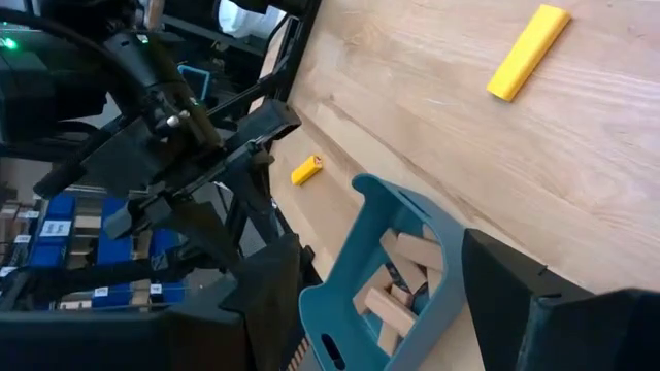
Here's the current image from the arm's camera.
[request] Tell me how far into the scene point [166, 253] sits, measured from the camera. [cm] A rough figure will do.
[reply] 74
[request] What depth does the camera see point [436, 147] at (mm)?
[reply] 356
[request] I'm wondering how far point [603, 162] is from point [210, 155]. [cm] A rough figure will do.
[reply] 29
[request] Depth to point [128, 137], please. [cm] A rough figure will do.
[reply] 20
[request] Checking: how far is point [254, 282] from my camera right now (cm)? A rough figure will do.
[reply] 7
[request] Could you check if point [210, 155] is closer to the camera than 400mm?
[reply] Yes.
